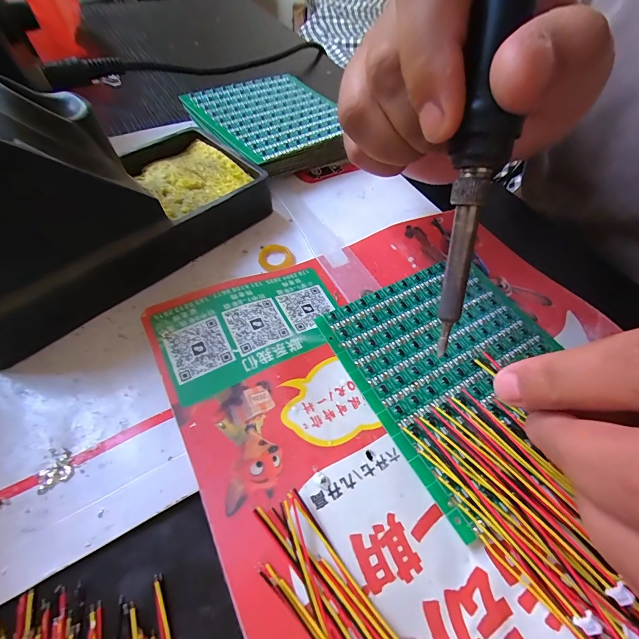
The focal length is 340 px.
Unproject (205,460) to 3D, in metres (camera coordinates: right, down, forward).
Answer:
(-0.041, 0.051, 0.122)

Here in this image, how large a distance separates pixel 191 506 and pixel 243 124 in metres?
0.221

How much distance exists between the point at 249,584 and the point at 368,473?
50mm

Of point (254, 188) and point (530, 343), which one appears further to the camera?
point (254, 188)

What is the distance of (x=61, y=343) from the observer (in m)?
0.148

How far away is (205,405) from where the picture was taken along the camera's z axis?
0.432ft

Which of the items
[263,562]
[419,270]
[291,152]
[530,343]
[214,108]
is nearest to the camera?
[263,562]

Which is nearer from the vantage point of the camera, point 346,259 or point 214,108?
point 346,259

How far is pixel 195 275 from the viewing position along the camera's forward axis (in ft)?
0.576

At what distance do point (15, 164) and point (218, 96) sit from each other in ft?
0.569

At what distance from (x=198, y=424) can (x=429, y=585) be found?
3.70 inches

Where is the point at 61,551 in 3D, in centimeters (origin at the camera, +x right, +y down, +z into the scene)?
(-8.1, 7.3, 10.6)

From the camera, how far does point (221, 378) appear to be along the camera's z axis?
0.137 m

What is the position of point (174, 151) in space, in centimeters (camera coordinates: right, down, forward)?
(-8.8, -10.2, 20.5)

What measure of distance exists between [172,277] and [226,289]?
3.6cm

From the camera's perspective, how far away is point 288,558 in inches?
4.06

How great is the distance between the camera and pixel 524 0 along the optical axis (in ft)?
0.318

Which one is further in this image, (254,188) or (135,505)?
(254,188)

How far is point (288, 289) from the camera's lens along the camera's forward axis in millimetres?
167

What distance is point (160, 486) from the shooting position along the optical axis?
11.7cm

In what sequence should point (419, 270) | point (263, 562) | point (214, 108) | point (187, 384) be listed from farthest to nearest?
point (214, 108) > point (419, 270) > point (187, 384) > point (263, 562)

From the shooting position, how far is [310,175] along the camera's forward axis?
0.754 feet

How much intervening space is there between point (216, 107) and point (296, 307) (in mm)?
171
